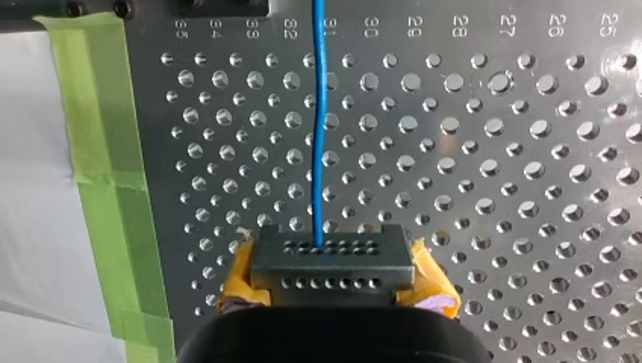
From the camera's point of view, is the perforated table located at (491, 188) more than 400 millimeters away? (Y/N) N
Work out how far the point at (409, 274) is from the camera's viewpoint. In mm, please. 112 millimeters
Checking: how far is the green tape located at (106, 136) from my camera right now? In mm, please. 273 millimeters
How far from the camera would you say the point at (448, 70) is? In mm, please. 213 millimeters
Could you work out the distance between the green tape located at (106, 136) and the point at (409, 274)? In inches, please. 9.0 inches
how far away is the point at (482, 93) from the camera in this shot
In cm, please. 21.2 centimeters
